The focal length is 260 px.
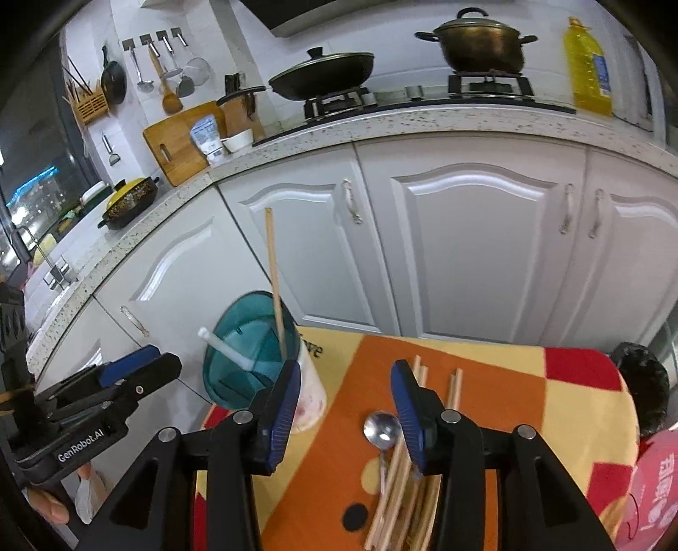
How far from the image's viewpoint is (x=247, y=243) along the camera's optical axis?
808mm

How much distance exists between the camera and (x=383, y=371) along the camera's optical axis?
1.072 feet

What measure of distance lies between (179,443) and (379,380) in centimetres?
27.8

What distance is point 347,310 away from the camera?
866 millimetres

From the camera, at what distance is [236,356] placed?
28.7cm

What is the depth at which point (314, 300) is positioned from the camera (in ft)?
2.98

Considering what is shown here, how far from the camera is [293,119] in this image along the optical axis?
948mm

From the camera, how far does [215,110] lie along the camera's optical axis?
2.604ft

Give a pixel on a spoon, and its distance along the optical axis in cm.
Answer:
(382, 430), 25.4 cm

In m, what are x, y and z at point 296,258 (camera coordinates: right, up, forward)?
(-0.136, 0.126, 0.770)

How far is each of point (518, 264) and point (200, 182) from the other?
0.81 meters

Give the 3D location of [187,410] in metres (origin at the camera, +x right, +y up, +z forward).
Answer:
(-0.471, -0.335, 0.641)

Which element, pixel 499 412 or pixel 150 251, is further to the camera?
pixel 150 251

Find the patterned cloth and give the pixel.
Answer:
(500, 407)

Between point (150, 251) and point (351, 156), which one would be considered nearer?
point (351, 156)

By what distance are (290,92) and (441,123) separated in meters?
0.49

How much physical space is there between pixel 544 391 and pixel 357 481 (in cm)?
24.0

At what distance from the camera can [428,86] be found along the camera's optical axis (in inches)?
25.65

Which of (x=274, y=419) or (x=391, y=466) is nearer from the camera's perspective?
(x=274, y=419)
